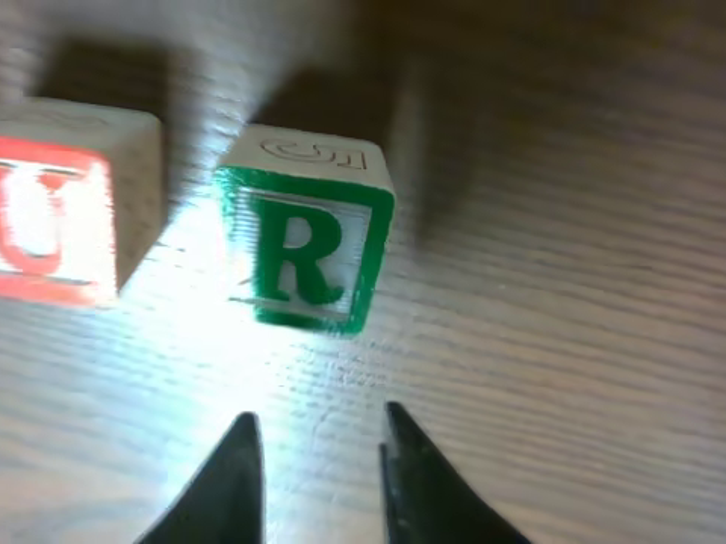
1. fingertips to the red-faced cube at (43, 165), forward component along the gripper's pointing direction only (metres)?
0.007 m
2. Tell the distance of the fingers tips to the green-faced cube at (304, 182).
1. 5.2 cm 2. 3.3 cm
1
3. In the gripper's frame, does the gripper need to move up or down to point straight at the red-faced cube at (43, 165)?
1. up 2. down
1
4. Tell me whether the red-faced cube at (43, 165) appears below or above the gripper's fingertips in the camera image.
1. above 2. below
1
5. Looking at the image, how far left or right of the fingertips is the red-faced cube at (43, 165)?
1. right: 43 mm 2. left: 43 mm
2
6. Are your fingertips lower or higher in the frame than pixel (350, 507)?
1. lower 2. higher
2
